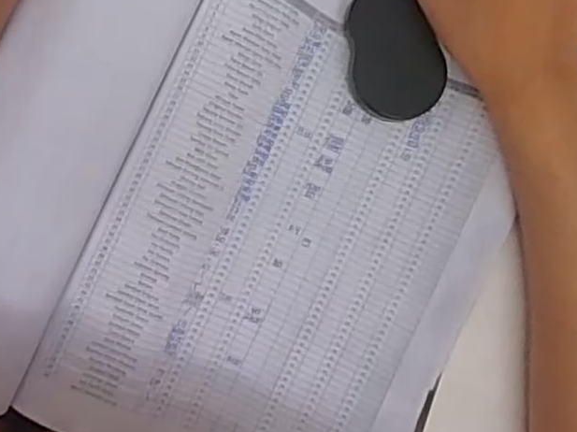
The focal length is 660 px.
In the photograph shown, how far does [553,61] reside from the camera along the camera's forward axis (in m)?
0.309

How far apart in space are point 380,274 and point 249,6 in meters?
0.154

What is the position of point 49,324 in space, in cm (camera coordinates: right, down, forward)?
(-11.9, 5.3, 32.1)

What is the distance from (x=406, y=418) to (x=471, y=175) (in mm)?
128

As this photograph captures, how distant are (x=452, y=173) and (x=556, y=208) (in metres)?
0.053

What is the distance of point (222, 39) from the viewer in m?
0.317

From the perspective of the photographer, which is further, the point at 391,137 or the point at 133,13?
the point at 391,137

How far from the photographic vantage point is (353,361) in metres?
0.360

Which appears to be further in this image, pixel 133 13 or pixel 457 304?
pixel 457 304

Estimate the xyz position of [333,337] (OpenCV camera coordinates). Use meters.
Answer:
(0.022, 0.062, 0.359)

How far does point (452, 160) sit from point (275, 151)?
0.303 ft

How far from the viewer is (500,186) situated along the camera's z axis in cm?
34.8

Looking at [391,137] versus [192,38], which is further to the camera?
[391,137]

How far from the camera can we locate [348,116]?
1.149ft

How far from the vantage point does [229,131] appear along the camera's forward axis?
0.326m

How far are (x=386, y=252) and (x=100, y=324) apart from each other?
0.151m

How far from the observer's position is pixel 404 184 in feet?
1.170

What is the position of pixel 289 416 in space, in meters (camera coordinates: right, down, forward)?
(-0.002, 0.103, 0.360)

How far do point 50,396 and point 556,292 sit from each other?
9.79 inches

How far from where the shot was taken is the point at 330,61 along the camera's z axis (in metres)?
0.343

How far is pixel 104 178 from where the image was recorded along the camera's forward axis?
31.7cm
